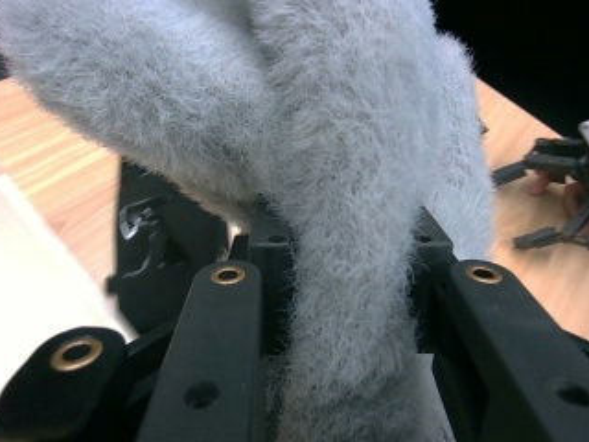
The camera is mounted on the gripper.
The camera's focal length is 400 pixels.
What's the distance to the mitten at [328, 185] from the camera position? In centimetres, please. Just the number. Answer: 8.5
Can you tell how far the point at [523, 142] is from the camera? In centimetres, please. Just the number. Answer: 52.2
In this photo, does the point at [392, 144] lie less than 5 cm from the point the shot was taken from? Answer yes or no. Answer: no
